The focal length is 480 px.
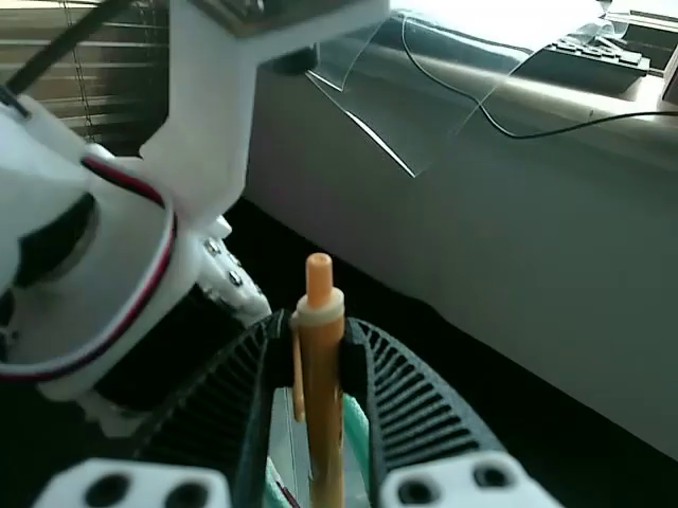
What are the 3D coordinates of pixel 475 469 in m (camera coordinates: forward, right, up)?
(0.077, 0.023, -0.036)

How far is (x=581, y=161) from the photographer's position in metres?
0.373

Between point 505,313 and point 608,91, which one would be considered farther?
point 505,313

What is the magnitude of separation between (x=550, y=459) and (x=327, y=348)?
0.392 metres

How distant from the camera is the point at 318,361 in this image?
12.5 centimetres

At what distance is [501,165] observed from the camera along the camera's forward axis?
1.383 ft

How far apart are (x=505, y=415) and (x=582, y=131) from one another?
273mm

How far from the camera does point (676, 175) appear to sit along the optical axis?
0.332 meters

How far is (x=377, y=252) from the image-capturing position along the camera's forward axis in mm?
583

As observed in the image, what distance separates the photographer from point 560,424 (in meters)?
0.457

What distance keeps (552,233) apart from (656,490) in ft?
0.758

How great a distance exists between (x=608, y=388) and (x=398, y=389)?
1.423 ft

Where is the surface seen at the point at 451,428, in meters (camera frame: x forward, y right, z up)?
(0.088, 0.022, -0.033)

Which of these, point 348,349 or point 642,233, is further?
point 642,233

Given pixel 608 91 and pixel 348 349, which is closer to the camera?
pixel 348 349

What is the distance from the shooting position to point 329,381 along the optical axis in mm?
129

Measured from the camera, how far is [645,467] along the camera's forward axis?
418 millimetres

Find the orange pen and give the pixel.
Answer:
(320, 407)
